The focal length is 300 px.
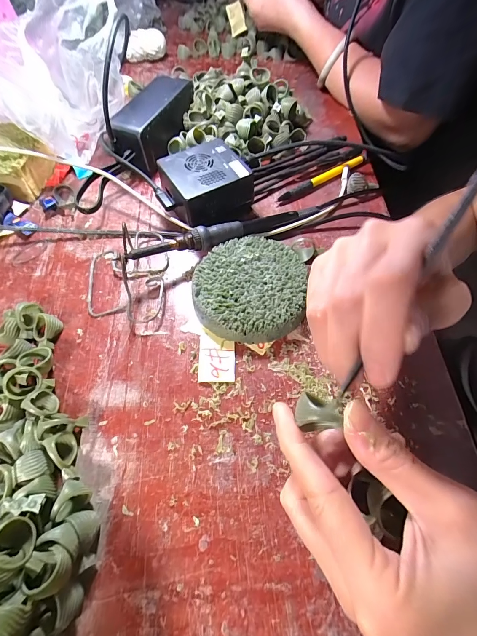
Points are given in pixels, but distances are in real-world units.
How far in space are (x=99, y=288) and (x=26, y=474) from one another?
16.4 centimetres

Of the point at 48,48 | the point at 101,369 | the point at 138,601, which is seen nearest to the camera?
the point at 138,601

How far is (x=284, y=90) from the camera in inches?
16.41

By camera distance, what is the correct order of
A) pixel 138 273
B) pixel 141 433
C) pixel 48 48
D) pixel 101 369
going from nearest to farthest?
1. pixel 141 433
2. pixel 101 369
3. pixel 138 273
4. pixel 48 48

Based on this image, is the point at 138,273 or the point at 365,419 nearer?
the point at 365,419

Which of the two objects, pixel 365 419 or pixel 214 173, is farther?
pixel 214 173

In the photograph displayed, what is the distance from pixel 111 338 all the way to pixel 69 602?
173 mm

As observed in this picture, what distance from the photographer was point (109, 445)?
0.224 m

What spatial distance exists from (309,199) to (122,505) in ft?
1.116

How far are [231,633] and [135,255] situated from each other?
26.9 centimetres

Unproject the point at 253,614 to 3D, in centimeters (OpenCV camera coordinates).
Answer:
(0.9, 17.1, 17.5)

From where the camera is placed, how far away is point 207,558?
0.188m

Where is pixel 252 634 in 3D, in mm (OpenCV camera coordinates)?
(8, 177, 171)

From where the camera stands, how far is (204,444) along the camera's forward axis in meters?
0.222

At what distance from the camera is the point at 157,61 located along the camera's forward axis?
1.717ft

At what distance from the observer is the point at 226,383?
0.797 ft

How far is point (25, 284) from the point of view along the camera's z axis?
300 millimetres

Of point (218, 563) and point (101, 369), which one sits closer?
point (218, 563)

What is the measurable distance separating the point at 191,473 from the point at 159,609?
0.072 m

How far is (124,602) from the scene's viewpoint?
0.179m

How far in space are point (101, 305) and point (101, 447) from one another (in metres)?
0.127

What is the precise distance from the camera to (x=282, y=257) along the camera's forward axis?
0.279m

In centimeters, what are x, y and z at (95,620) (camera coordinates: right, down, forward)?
(-8.2, 17.5, 17.6)
